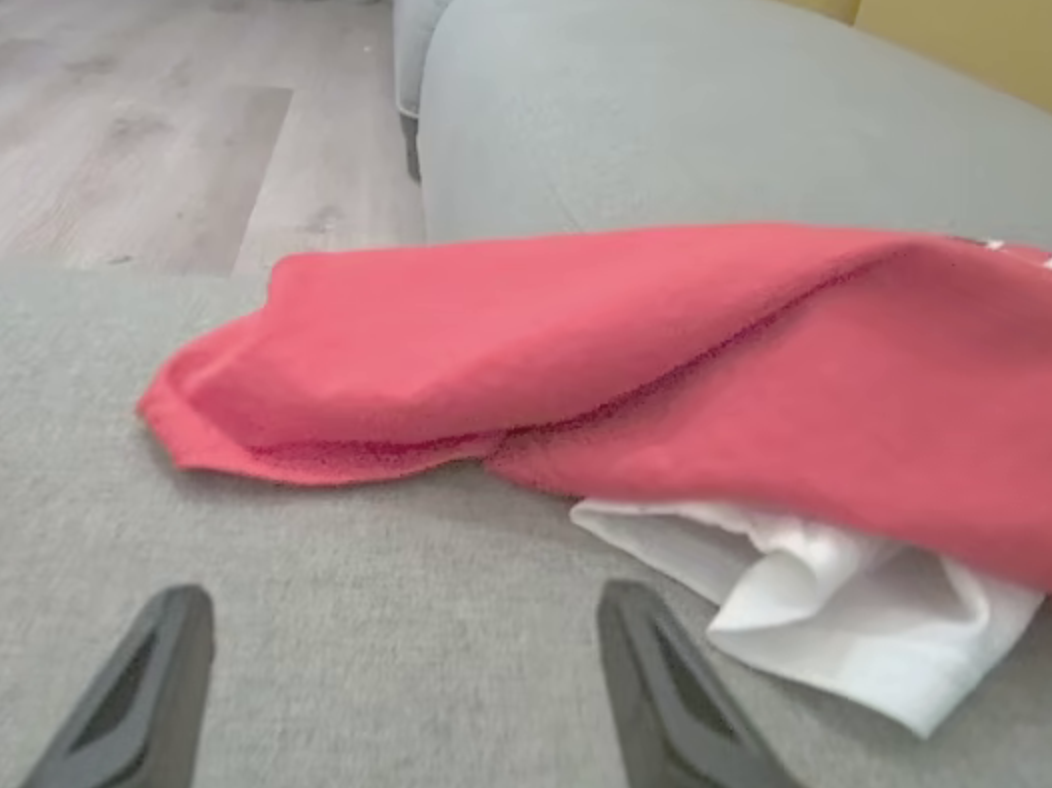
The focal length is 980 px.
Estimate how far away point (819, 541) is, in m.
0.19
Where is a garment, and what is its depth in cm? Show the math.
Location: (919, 411)
Endpoints: (881, 536), (936, 237)
Apparent size = sqrt((936 - 881)**2 + (536 - 237)**2) = 304 px
Actual size ~ 5.8 cm
Distance = focal length * actual size / apparent size = 980 * 5.8 / 304 = 18.7 cm
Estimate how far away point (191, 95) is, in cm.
202.0
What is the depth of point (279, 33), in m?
2.67
